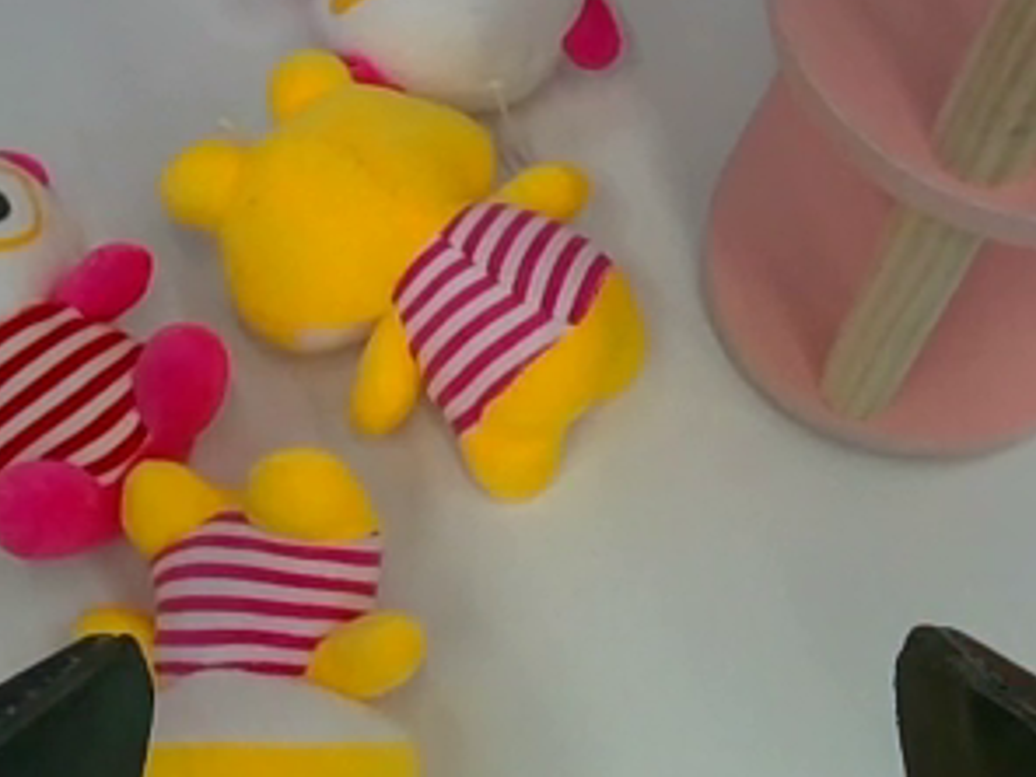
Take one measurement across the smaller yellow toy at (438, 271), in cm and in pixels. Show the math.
Real span ≈ 16.8 cm
Endpoints: (275, 123), (588, 407)
Span in the image = √((588 − 275)² + (407 − 123)²) = 423 px
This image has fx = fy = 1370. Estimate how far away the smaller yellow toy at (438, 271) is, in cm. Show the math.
Depth = focal length × real span / span in the image = 1370 × 16.8 / 423 = 54.4 cm
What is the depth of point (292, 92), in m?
0.560
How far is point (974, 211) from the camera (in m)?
0.392
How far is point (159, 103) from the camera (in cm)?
63.7
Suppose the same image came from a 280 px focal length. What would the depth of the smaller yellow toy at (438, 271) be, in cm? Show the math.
Depth = focal length × real span / span in the image = 280 × 16.8 / 423 = 11.1 cm
